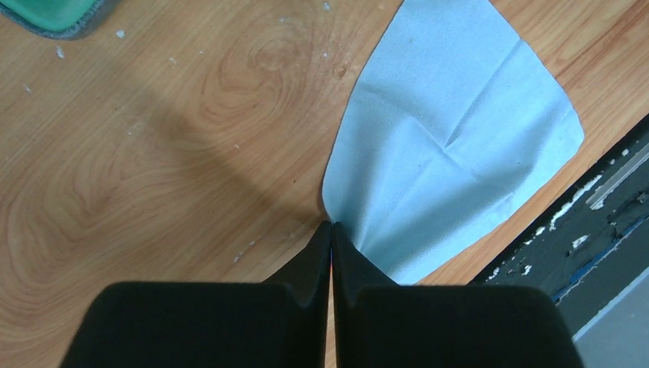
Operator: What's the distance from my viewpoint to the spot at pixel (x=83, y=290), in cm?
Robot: 12.9 cm
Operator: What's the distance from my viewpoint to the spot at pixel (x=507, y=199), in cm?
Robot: 17.3 cm
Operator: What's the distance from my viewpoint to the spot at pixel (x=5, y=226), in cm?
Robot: 11.4 cm
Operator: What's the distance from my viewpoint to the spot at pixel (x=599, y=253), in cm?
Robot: 22.4 cm
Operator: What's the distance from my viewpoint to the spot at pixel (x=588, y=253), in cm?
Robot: 22.3 cm
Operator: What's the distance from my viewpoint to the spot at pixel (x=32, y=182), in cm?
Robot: 11.1 cm
